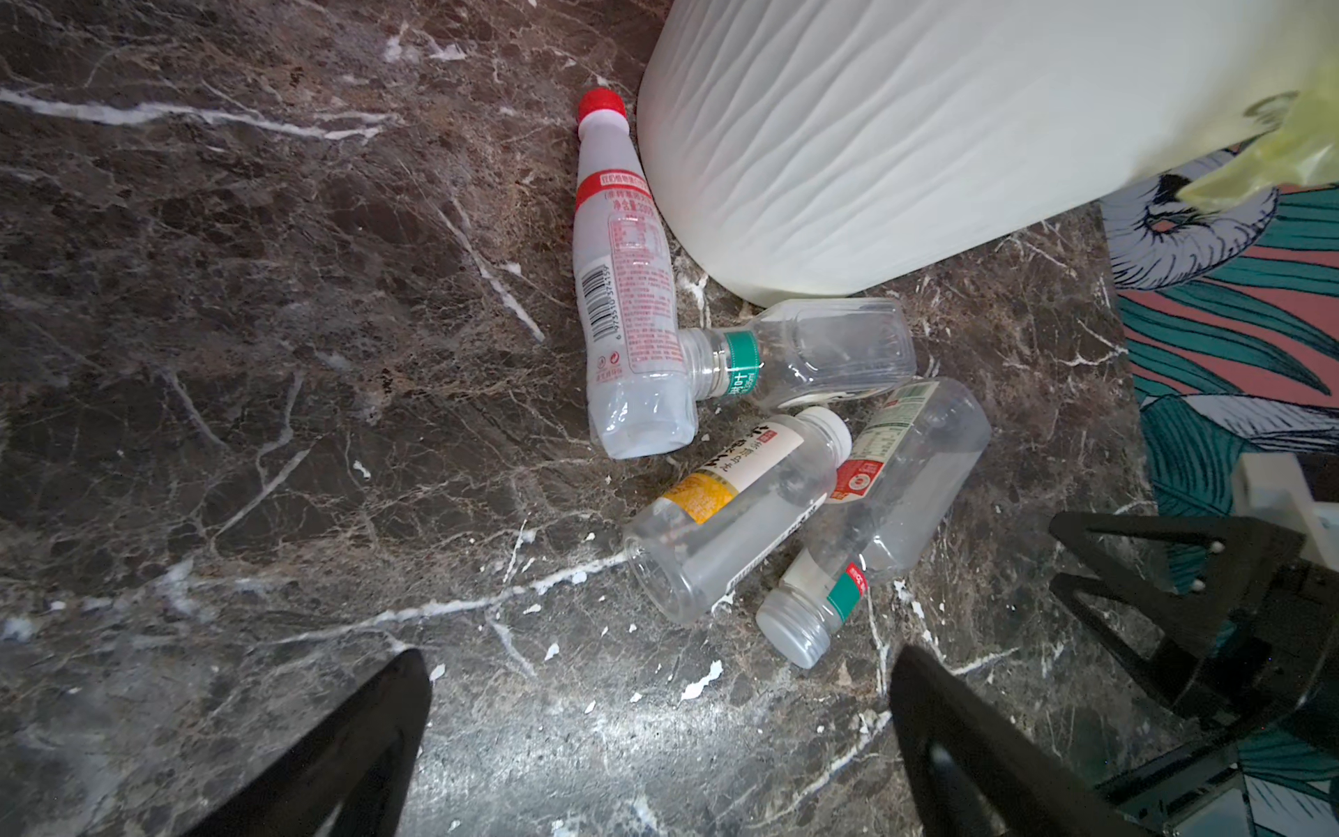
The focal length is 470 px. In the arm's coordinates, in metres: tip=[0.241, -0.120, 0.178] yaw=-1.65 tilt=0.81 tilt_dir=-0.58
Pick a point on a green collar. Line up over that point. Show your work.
Green collar: at (743, 362)
Spot straight below the gripper: (510, 580)
Error right in the image ≈ 0.115 m
Error up in the image ≈ 0.112 m
Image right, in the arm's axes = (cos(yaw), sin(yaw)) = (cos(-1.65), sin(-1.65)) = (-0.079, -0.997)
Image up, in the arm's axes = (-sin(yaw), cos(yaw)) = (0.997, -0.079)
Move = error right × image right + error up × image up = 0.115 × (-0.079, -0.997) + 0.112 × (0.997, -0.079) = (0.103, -0.124) m
Goal = tip + move = (0.241, -0.120) + (0.103, -0.124) = (0.344, -0.244) m
Length of the move = √(0.103² + (-0.124)²) = 0.161 m
Already lined up (within 0.02 m)? 0.161 ≥ 0.02, so no
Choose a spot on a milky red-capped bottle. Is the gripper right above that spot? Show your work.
Milky red-capped bottle: at (625, 290)
Spot straight below the gripper: (510, 580)
Error right in the image ≈ 0.037 m
Error up in the image ≈ 0.132 m
Image right, in the arm's axes = (cos(yaw), sin(yaw)) = (cos(-1.65), sin(-1.65)) = (-0.079, -0.997)
Image up, in the arm's axes = (-sin(yaw), cos(yaw)) = (0.997, -0.079)
Move = error right × image right + error up × image up = 0.037 × (-0.079, -0.997) + 0.132 × (0.997, -0.079) = (0.129, -0.047) m
Goal = tip + move = (0.241, -0.120) + (0.129, -0.047) = (0.370, -0.167) m
Length of the move = √(0.129² + (-0.047)²) = 0.137 m
Lined up (within 0.02 m)? 0.137 ≥ 0.02, so no
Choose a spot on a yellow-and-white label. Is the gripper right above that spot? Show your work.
Yellow-and-white label: at (704, 494)
Spot straight below the gripper: (510, 580)
Error right in the image ≈ 0.085 m
Error up in the image ≈ 0.040 m
Image right, in the arm's axes = (cos(yaw), sin(yaw)) = (cos(-1.65), sin(-1.65)) = (-0.079, -0.997)
Image up, in the arm's axes = (-sin(yaw), cos(yaw)) = (0.997, -0.079)
Move = error right × image right + error up × image up = 0.085 × (-0.079, -0.997) + 0.040 × (0.997, -0.079) = (0.033, -0.088) m
Goal = tip + move = (0.241, -0.120) + (0.033, -0.088) = (0.274, -0.208) m
Length of the move = √(0.033² + (-0.088)²) = 0.094 m
Lined up (within 0.02 m)? 0.094 ≥ 0.02, so no
